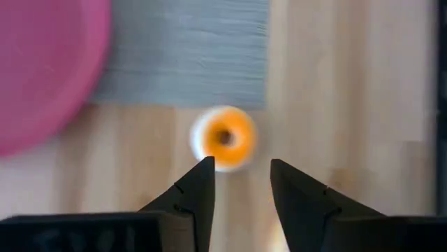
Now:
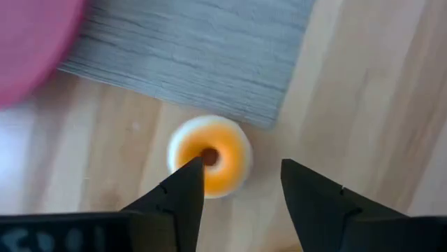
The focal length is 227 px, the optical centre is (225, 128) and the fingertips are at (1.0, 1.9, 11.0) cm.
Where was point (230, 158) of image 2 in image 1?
[243, 133]
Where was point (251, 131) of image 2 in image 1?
[251, 113]
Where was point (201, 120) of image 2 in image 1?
[215, 110]
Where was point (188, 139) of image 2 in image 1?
[209, 126]
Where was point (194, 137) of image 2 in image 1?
[213, 123]
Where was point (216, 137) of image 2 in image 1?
[230, 120]
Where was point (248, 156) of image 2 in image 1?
[255, 132]
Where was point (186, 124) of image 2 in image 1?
[202, 116]
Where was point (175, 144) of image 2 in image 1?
[199, 133]
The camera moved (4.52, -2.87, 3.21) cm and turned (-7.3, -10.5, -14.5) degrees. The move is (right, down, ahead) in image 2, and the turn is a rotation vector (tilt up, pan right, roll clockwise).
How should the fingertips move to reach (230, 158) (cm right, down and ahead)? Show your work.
Same point in image 1: (243, 133)
Lens distortion: small
Corrected for the turn = (243, 133) rotated by (7.3, 10.5, 14.5) degrees = (288, 114)
Parallax in x = 288 − 230 = 58 px
Pixels from centre = 288 − 225 = 63 px
Depth = (focal length × move right − pixels from centre × move ahead) ÷ parallax = (227 × 4.52 − 63 × 3.21) ÷ 58 = (1026.04 − 202.23) ÷ 58 = 823.81 ÷ 58 = 14.2 cm
Right of the camera = (x − centre x) × depth ÷ focal length = (230 − 225) × 14.2 ÷ 227 = 0.3 cm
Down from the camera = (y − centre y) × depth ÷ focal length = (158 − 128) × 14.2 ÷ 227 = 1.9 cm
Offset = (right, down, depth) − fingertips = (0.3, 1.9, 14.2) − (1.0, 1.9, 11.0) = (-0.7, 0.0, 3.2) cm
Would the fingertips close on that exact spot? no
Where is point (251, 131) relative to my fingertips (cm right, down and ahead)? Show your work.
Same point in image 1: (251, 113)
Lens distortion: small
Corrected for the turn = (251, 113) rotated by (7.3, 10.5, 14.5) degrees = (302, 95)
Parallax in x = 302 − 251 = 51 px
Pixels from centre = 302 − 225 = 77 px
Depth = (focal length × move right − pixels from centre × move ahead) ÷ parallax = (227 × 4.52 − 77 × 3.21) ÷ 51 = (1026.04 − 247.17) ÷ 51 = 778.87 ÷ 51 = 15.3 cm
Right of the camera = (x − centre x) × depth ÷ focal length = (251 − 225) × 15.3 ÷ 227 = 1.8 cm
Down from the camera = (y − centre y) × depth ÷ focal length = (131 − 128) × 15.3 ÷ 227 = 0.2 cm
Offset = (right, down, depth) − fingertips = (1.8, 0.2, 15.3) − (1.0, 1.9, 11.0) = (0.8, -1.7, 4.3) cm
Would the fingertips close on that exact spot? no
